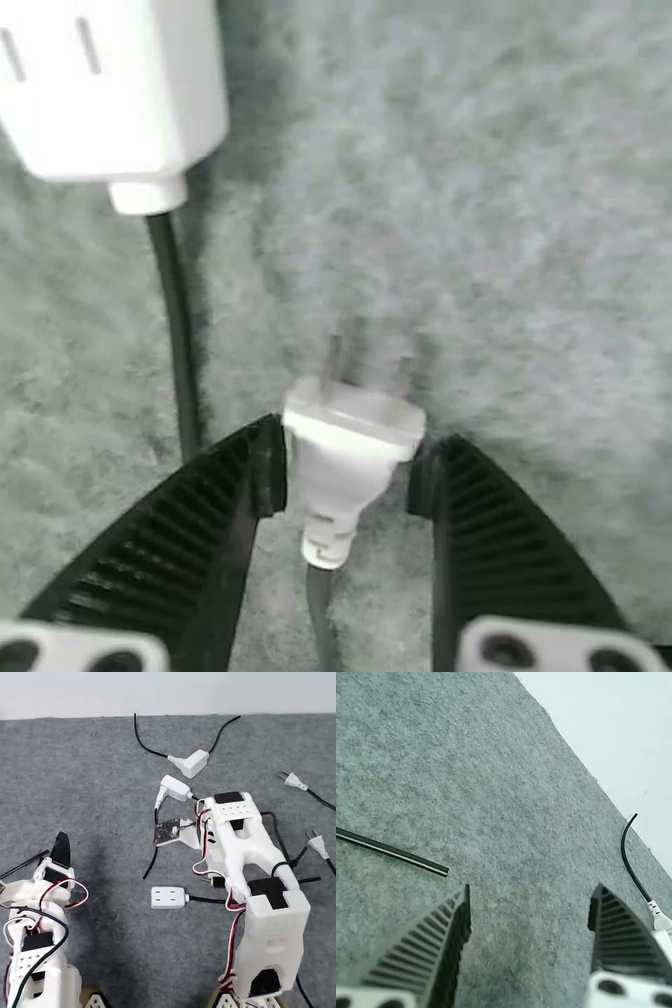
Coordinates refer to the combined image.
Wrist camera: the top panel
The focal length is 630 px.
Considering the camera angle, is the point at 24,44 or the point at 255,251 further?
the point at 255,251

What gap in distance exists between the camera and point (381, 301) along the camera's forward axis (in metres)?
0.104

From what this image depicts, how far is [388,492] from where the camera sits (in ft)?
0.415

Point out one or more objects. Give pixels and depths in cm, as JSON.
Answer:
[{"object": "white outlet", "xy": [102, 84], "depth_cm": 8.6}, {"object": "white plug", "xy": [352, 436], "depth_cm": 11.1}]

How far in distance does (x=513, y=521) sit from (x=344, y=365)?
0.125 ft

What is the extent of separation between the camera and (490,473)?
107 millimetres

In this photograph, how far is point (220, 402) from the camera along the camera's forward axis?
125 millimetres

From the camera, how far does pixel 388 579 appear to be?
0.450 ft

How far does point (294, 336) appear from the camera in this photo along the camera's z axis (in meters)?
0.113

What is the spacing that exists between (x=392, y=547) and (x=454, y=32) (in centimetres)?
9.8

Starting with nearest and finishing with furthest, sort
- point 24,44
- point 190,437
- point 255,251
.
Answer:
point 24,44, point 255,251, point 190,437

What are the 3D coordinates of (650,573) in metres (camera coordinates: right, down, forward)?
(0.057, 0.043, 0.116)

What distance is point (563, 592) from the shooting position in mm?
84

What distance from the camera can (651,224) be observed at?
0.087 metres

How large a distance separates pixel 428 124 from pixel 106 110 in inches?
1.76

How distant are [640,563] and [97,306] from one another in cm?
11.2

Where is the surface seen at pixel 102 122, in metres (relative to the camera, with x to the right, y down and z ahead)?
(-0.033, -0.030, 0.089)

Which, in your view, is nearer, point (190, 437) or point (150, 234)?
point (150, 234)
